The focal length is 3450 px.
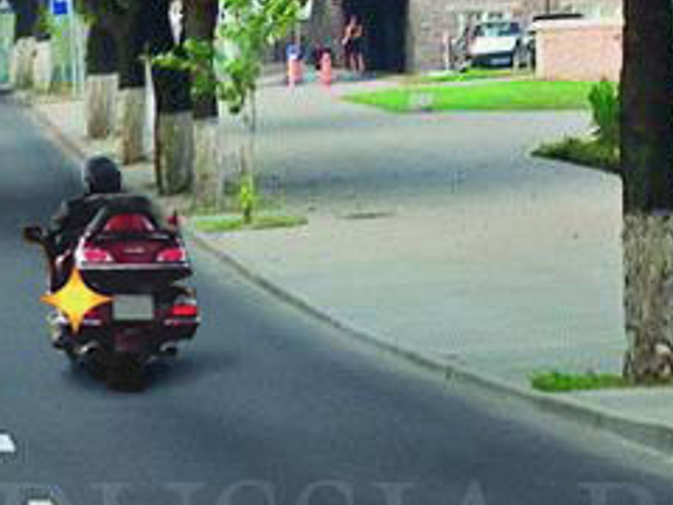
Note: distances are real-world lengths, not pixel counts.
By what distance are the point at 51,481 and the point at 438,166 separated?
3616cm

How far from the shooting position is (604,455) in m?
20.7

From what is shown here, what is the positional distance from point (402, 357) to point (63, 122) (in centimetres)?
4612

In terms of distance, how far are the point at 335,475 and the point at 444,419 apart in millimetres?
3868

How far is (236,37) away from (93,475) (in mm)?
27628

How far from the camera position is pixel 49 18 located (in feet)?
259

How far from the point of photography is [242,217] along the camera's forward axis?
47.0 m

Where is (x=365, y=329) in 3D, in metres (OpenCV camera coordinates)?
(0.26, 0.69, 30.97)

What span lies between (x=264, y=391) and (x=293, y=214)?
849 inches

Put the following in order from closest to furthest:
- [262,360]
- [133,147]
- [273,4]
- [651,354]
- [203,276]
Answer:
[651,354], [262,360], [203,276], [273,4], [133,147]

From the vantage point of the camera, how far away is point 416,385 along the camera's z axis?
26191mm

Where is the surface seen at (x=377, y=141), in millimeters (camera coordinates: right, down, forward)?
(744, -2035, 63518)

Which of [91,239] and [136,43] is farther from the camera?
[136,43]

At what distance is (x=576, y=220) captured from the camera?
143 ft

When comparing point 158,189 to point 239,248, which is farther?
point 158,189

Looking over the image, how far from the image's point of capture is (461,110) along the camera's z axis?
7405 cm

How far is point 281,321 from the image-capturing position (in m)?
33.6

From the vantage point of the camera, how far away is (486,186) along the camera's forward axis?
5050 centimetres

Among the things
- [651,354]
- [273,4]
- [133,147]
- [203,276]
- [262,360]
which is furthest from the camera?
[133,147]

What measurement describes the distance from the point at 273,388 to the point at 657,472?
278 inches

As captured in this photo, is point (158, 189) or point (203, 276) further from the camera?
point (158, 189)

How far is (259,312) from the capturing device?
3466cm

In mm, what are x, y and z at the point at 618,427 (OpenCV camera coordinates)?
(1780, 1110, 22015)
